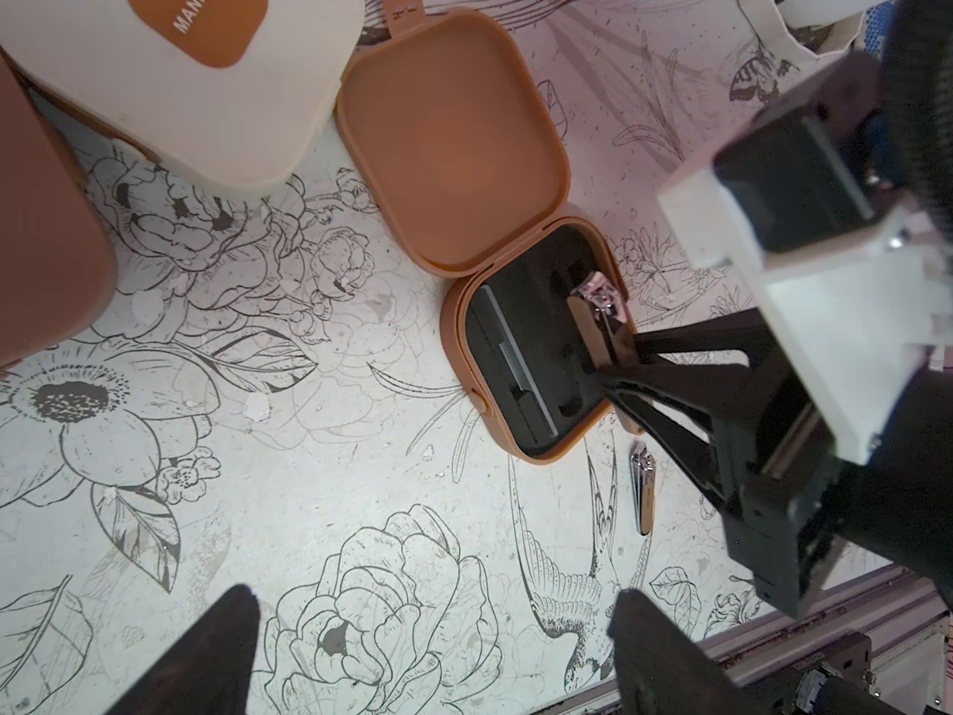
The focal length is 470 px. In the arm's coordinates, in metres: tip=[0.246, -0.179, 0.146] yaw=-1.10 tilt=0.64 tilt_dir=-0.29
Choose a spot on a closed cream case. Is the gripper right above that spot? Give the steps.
Closed cream case: pixel (172, 52)
Where the gripper would land: (304, 462)
Error right in the image ≈ -0.050 m
Error up in the image ≈ 0.148 m
Image right, in the arm's axes = (cos(yaw), sin(yaw)) = (cos(-1.10), sin(-1.10)) = (0.454, -0.891)
Image up, in the arm's axes = (-sin(yaw), cos(yaw)) = (0.891, 0.454)
Move = error right × image right + error up × image up = -0.050 × (0.454, -0.891) + 0.148 × (0.891, 0.454) = (0.109, 0.112) m
Target = tip + move = (0.246, -0.179) + (0.109, 0.112) = (0.355, -0.067) m
Distance to move = √(0.109² + 0.112²) = 0.156 m
Lined up (within 0.02 m)? 0.156 ≥ 0.02, so no
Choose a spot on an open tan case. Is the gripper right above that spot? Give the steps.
Open tan case: pixel (521, 346)
Where the gripper would land: (304, 462)
Error right in the image ≈ 0.109 m
Error up in the image ≈ 0.050 m
Image right, in the arm's axes = (cos(yaw), sin(yaw)) = (cos(-1.10), sin(-1.10)) = (0.454, -0.891)
Image up, in the arm's axes = (-sin(yaw), cos(yaw)) = (0.891, 0.454)
Move = error right × image right + error up × image up = 0.109 × (0.454, -0.891) + 0.050 × (0.891, 0.454) = (0.094, -0.074) m
Target = tip + move = (0.246, -0.179) + (0.094, -0.074) = (0.340, -0.253) m
Distance to move = √(0.094² + (-0.074)²) = 0.120 m
Lined up (within 0.02 m)? 0.120 ≥ 0.02, so no
